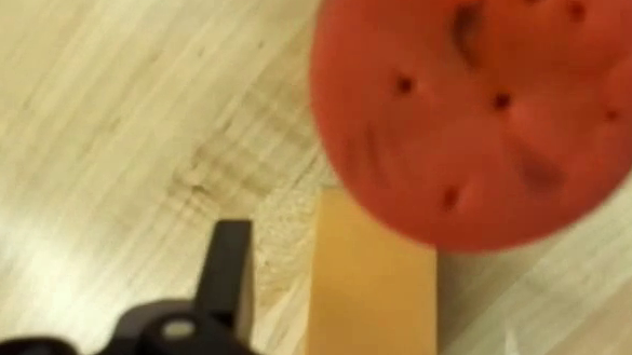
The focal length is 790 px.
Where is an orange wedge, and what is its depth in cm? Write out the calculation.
Location: (374, 303)
Edge pixels: (308, 311), (437, 313)
Size in the image = √((437 − 308)² + (313 − 311)²) = 129 px
Actual size ≈ 3.8 cm
Depth = focal length × actual size / size in the image = 790 × 3.8 / 129 = 23.3 cm
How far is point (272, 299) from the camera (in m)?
0.264
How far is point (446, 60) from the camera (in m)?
0.081
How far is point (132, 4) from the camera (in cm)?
23.6
